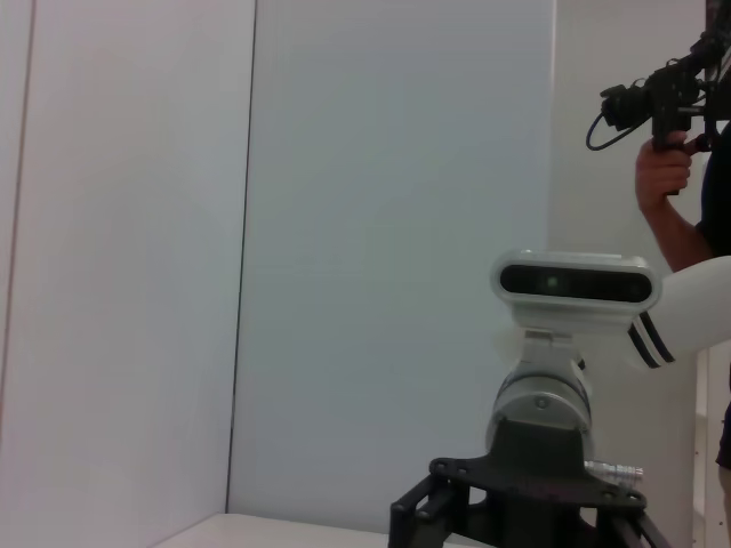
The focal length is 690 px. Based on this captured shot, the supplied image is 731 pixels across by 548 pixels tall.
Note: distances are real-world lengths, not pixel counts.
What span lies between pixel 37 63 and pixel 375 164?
44.2 centimetres

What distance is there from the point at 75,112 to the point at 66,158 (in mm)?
44

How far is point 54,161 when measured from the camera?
1.955ft

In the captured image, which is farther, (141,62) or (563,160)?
(563,160)

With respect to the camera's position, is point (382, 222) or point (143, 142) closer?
point (143, 142)

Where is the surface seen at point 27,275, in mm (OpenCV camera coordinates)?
(-266, -1, 566)

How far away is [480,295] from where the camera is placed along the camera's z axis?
859mm

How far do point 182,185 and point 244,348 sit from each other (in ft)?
0.801

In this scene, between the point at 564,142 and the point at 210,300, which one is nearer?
the point at 210,300

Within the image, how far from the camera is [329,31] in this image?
0.946 metres

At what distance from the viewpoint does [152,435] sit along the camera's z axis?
73.6cm

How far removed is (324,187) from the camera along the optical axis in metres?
0.927

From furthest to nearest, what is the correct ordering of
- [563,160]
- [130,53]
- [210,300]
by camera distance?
[563,160]
[210,300]
[130,53]

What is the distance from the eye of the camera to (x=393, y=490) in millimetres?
851

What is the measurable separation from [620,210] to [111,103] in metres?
1.427

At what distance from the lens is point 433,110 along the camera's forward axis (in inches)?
35.45

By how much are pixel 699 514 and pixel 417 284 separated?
1252mm

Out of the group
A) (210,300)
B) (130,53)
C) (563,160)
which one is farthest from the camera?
(563,160)

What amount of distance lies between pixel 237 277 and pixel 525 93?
442mm

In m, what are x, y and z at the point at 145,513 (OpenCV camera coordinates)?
(-0.221, 0.246, 0.730)

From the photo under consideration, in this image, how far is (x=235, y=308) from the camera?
927 mm

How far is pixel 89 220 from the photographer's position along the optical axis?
64.0 centimetres

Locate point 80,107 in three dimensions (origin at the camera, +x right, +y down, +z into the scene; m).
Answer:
(-0.248, -0.152, 0.629)
